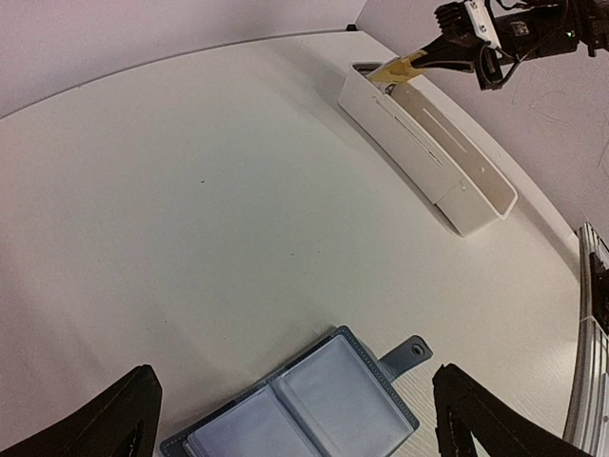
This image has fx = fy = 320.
At what distance from the camera does pixel (x=225, y=286) appear in millimetres?
Around 234 mm.
Not the pixel distance, the real one: how far is pixel (x=414, y=388) from pixel (x=332, y=251) in millimetres?
Around 141 mm.
How far is pixel (x=281, y=45) from me, looking through this camera in millimetres?
Around 477 mm.
Of pixel (x=297, y=119) and pixel (x=414, y=388), which lies nearer to the camera?
Pixel (x=414, y=388).
Quick one: depth of pixel (x=36, y=269) in millimetres?
Around 183 mm.
Pixel (x=332, y=251): more than 180 mm from the lens or not? (Y/N)
Y.
